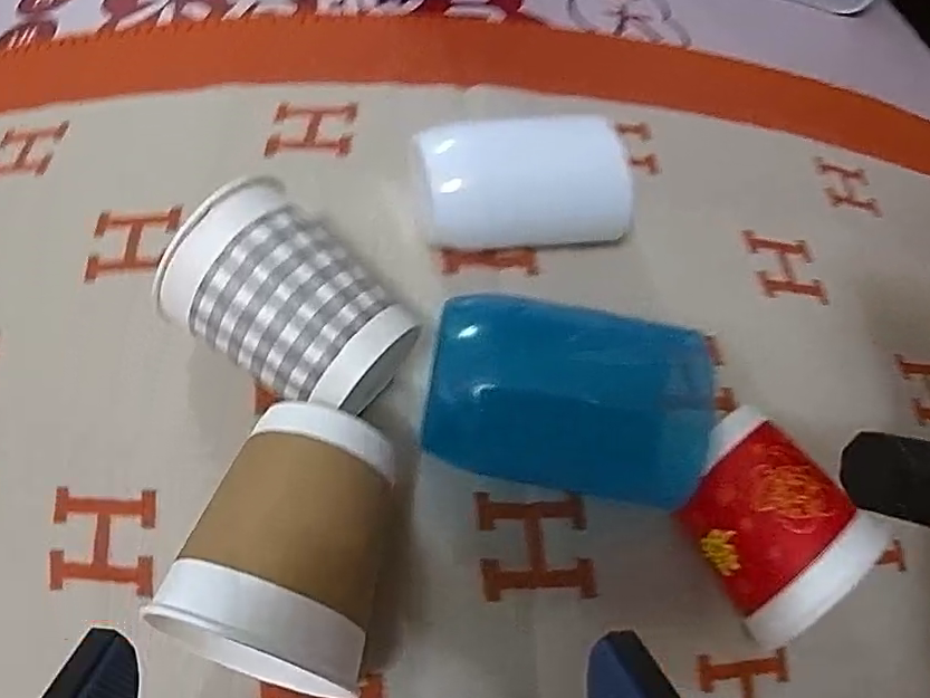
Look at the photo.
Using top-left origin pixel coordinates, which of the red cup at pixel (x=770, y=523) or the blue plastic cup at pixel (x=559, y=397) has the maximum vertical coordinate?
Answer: the red cup
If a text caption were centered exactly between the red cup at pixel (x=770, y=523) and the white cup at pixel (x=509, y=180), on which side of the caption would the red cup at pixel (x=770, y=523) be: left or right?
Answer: right
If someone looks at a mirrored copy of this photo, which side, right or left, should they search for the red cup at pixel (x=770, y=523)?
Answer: left
